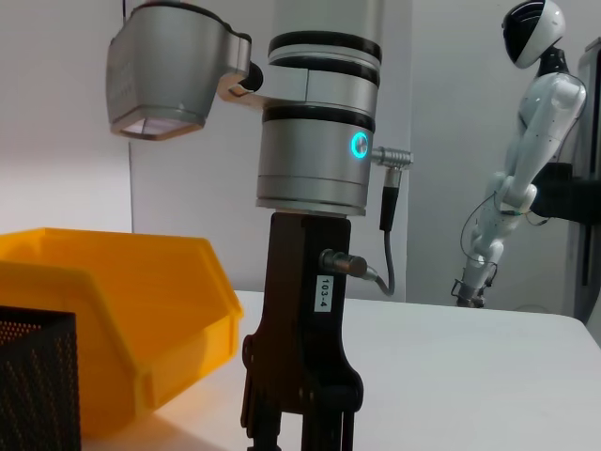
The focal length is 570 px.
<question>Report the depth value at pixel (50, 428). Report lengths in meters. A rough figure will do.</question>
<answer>0.29</answer>
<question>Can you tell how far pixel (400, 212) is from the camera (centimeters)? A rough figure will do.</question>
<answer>76</answer>
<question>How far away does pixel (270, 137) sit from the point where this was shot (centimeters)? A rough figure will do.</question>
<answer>27</answer>
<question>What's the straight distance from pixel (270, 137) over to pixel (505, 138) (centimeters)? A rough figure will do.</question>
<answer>223</answer>
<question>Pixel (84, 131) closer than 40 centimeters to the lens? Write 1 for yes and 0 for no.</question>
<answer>0</answer>
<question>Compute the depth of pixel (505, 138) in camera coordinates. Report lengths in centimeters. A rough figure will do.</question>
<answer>231</answer>
